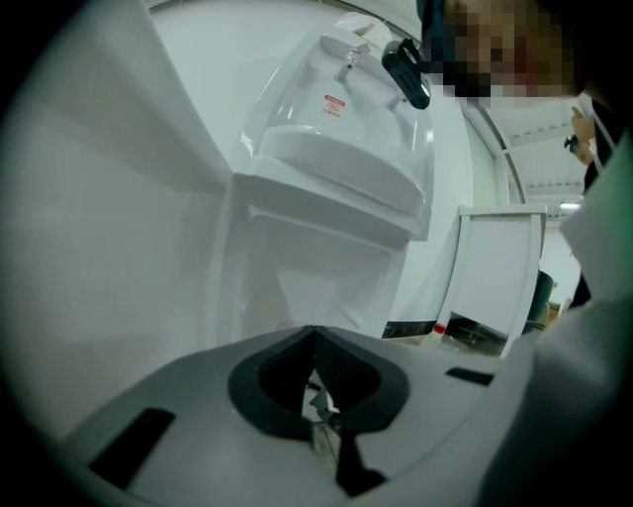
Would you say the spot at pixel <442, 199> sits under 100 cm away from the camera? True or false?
true
